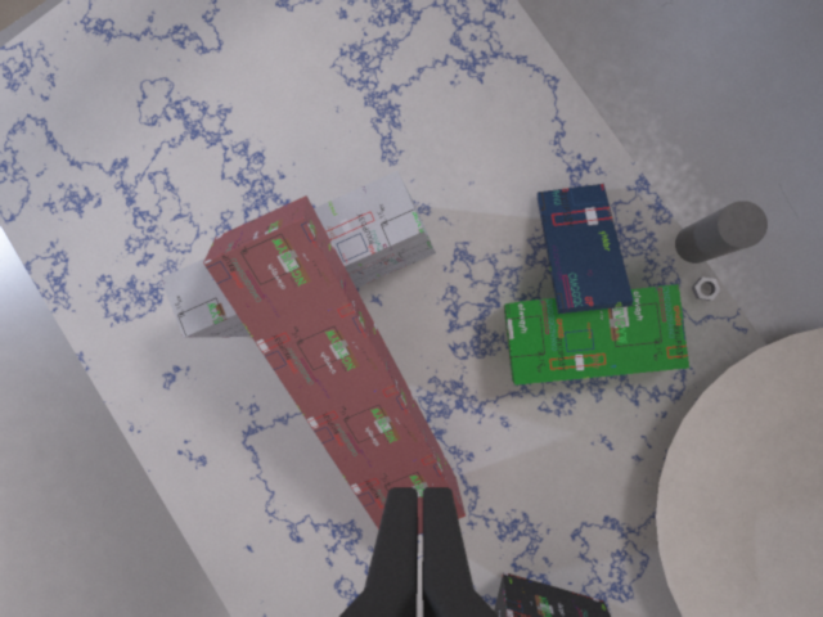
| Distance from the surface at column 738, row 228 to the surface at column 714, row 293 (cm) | 6.8 cm |
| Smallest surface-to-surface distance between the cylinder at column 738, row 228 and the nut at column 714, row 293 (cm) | 0.9 cm |
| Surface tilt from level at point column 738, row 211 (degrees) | 0 degrees |
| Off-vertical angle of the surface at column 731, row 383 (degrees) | 64 degrees |
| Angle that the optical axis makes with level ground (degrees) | 83 degrees |
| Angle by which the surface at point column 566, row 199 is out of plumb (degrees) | 64 degrees |
